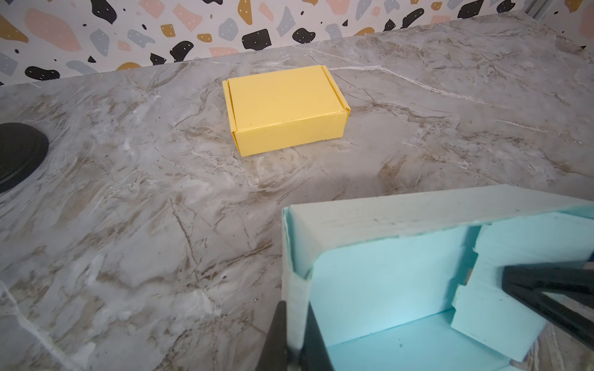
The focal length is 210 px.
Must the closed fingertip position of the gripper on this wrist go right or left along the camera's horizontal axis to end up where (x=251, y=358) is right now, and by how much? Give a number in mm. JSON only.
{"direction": "left", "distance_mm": 36}

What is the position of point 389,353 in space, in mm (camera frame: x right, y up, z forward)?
(64, -99, 139)

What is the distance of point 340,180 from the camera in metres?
0.27

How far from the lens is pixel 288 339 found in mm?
73

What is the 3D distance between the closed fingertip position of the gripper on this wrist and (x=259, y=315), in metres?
0.12

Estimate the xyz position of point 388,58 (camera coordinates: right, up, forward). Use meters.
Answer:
(0.181, 0.243, 0.399)

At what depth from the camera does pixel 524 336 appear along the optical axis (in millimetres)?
128

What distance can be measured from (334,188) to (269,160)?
0.308 ft

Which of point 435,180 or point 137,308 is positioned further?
point 435,180

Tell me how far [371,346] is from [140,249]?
239 mm

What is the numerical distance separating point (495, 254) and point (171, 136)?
0.37 m

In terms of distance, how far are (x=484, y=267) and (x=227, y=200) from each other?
0.24 m

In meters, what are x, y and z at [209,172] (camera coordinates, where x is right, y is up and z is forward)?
(-0.111, 0.028, 0.276)

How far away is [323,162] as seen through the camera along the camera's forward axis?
0.925ft

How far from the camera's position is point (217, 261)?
0.728 ft

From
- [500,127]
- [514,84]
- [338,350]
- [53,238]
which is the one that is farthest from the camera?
[514,84]

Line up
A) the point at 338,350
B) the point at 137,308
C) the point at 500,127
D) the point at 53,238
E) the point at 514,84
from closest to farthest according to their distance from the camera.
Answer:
the point at 338,350
the point at 137,308
the point at 53,238
the point at 500,127
the point at 514,84

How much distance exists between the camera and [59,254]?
22.7cm

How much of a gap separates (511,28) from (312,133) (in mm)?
535

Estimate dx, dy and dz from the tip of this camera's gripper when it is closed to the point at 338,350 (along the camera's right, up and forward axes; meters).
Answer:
(0.030, -0.044, 0.043)

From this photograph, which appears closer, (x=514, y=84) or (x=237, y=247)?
(x=237, y=247)

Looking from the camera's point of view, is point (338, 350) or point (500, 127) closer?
point (338, 350)

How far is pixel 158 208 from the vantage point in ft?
0.82

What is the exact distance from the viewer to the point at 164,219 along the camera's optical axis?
0.803ft

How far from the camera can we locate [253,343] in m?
0.19

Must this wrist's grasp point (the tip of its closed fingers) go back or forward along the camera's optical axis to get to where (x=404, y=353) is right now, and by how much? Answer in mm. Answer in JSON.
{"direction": "forward", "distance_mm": 46}

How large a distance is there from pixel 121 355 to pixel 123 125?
288mm
